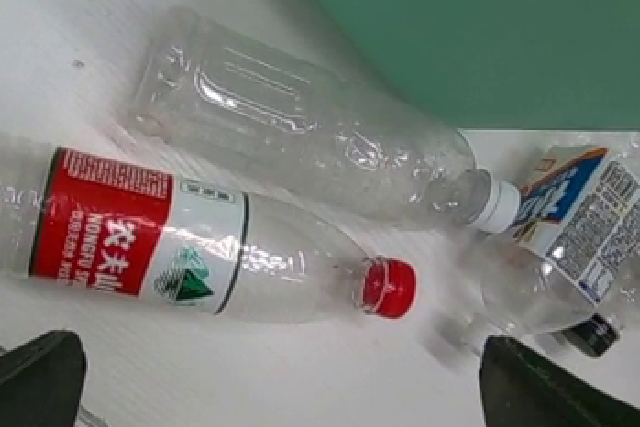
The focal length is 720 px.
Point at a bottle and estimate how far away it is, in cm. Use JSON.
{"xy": [63, 215], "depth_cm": 30.8}
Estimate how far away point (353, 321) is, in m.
0.422
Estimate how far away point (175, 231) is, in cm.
32.4
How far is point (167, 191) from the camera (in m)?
0.330
